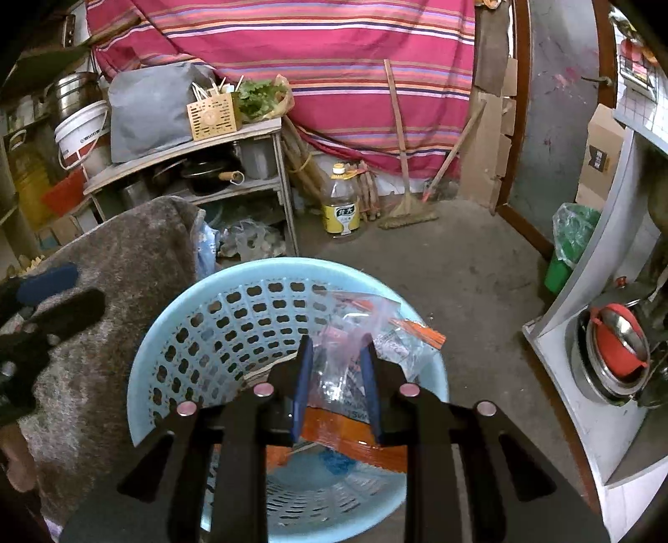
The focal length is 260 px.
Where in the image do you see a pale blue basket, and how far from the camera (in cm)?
(167, 334), 20.1 cm

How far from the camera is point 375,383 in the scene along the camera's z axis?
0.086m

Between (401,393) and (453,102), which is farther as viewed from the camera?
(453,102)

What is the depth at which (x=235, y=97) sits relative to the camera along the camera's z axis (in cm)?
60.1

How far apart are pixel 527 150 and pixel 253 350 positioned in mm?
1455

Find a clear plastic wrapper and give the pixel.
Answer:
[359, 334]

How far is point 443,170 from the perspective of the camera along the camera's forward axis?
123.1 cm

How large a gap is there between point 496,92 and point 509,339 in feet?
4.122

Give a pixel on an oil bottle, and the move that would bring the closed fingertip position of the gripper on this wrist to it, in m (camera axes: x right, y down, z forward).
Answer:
(340, 201), offset (0.023, -0.340, 0.909)

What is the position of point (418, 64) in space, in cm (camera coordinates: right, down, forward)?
(39.9, -100.4, 87.4)

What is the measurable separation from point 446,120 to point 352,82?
54.9cm

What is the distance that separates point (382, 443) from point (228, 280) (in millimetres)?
221

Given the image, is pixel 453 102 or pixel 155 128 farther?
pixel 453 102

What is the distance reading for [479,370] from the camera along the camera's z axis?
661mm

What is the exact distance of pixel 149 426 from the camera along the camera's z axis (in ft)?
0.457

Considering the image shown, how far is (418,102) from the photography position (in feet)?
3.310

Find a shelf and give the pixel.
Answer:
[188, 155]

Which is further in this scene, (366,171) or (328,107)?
(366,171)

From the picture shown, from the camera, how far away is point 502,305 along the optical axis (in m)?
0.830

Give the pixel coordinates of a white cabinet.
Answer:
[593,418]

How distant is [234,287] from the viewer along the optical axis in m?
0.251

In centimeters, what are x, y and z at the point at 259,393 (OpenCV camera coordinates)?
(-2.5, 4.0, 7.8)

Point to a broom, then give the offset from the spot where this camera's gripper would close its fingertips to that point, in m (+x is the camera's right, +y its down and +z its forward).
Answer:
(407, 213), offset (0.358, -0.337, 1.088)
